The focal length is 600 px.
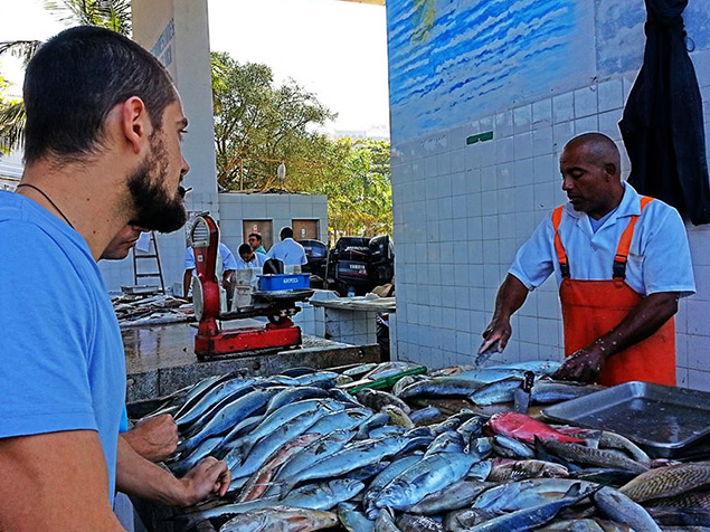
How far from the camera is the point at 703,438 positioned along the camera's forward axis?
2.03 m

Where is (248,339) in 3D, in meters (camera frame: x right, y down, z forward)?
(-0.76, 0.52, 4.29)

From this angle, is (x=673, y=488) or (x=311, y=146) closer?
(x=673, y=488)

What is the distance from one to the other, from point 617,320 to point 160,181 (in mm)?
2726

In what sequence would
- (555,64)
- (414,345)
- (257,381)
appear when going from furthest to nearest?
(414,345) > (555,64) > (257,381)

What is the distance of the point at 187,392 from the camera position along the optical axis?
3374mm

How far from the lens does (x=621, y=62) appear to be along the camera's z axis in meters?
4.60

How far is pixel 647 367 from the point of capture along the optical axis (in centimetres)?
317

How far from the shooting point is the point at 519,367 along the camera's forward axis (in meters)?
3.09

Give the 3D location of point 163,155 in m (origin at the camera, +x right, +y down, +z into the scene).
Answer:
(-0.40, -0.23, 1.26)

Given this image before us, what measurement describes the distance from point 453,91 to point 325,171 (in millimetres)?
21330

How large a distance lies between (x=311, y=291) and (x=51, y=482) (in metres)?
3.47

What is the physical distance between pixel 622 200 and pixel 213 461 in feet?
8.47

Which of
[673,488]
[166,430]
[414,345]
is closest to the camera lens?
[673,488]

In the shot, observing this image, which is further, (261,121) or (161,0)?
(261,121)

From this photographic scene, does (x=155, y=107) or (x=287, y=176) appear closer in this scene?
(x=155, y=107)

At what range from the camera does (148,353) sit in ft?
15.6

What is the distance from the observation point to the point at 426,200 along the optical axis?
6990 millimetres

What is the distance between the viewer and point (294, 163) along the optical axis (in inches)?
1048

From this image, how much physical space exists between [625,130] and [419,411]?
2803 mm

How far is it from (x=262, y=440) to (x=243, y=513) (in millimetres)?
498

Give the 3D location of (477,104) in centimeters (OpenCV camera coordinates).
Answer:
(127, -166, 619)

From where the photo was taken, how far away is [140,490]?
183 centimetres
